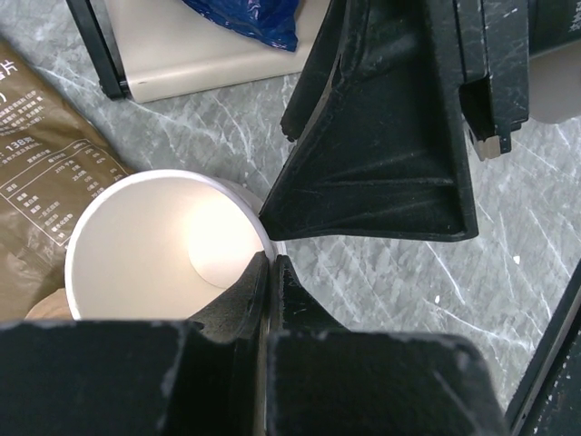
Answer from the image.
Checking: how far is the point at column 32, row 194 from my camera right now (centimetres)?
About 25.7 cm

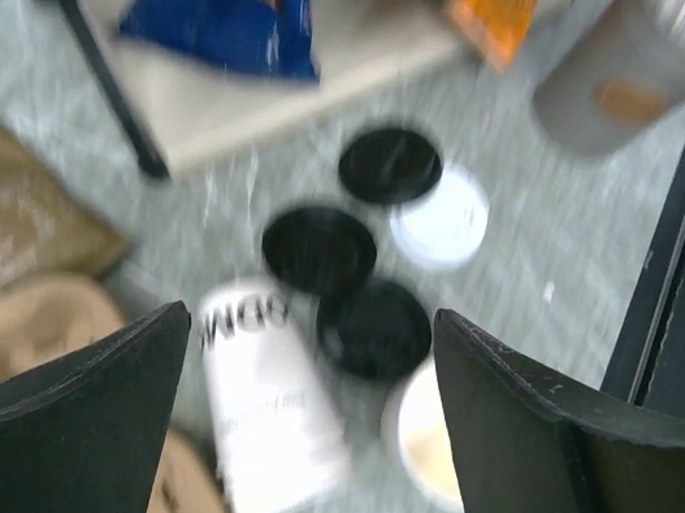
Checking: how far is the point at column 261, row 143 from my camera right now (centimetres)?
About 45.2 cm

